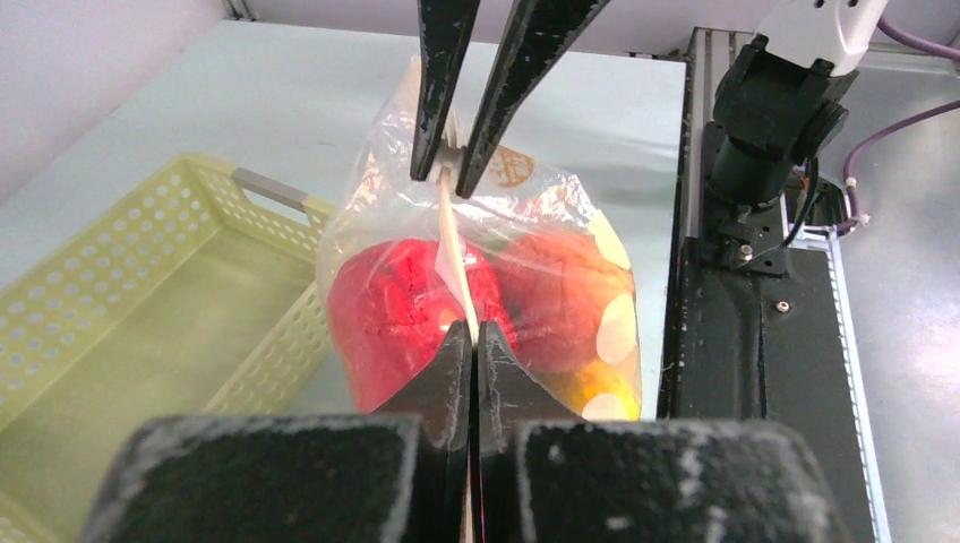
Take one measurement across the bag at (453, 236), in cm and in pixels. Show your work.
Physical span ≈ 12.1 cm
Opposite edges: (324, 233), (620, 242)
Span in pixels = √((620 - 324)² + (242 - 233)²) = 296 px
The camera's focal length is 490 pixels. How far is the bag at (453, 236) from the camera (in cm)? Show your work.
Distance from the camera = focal length × physical span / span in pixels = 490 × 12.1 / 296 = 20.0 cm
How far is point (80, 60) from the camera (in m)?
0.594
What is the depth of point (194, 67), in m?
0.683
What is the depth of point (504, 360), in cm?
11.1
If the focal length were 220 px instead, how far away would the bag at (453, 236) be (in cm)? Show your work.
Distance from the camera = focal length × physical span / span in pixels = 220 × 12.1 / 296 = 9.0 cm
